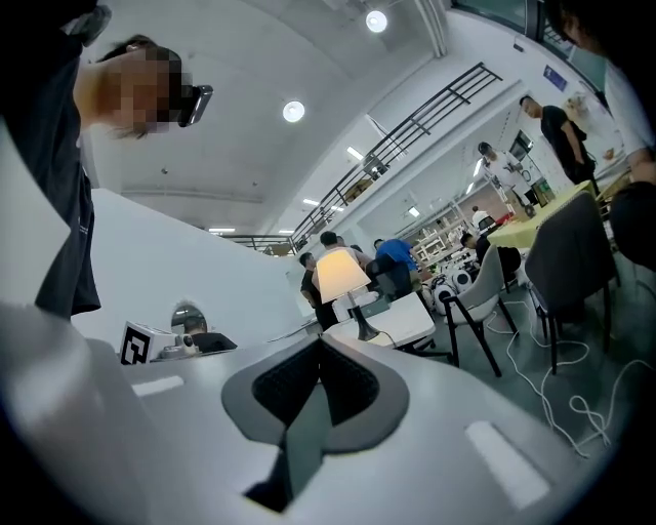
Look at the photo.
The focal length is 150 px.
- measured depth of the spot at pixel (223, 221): 5.885 metres.
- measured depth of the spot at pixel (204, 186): 4.194 metres.
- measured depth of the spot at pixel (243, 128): 3.160 metres.
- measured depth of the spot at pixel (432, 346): 1.269 metres.
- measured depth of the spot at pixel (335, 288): 0.533 metres.
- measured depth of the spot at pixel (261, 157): 4.096 metres.
